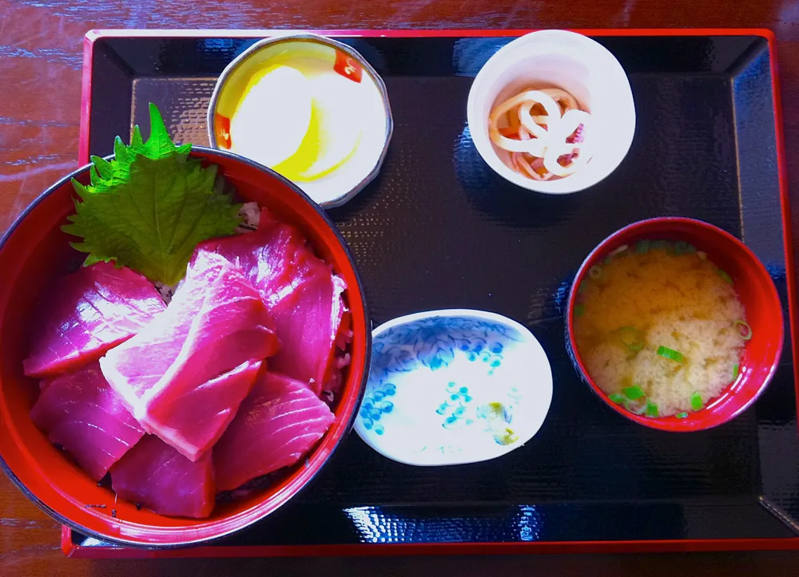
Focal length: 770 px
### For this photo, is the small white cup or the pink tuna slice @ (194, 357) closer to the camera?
The pink tuna slice sits closer.

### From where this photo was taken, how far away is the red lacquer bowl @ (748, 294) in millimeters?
409 mm, roughly.

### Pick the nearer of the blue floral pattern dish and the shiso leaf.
Should be the shiso leaf.

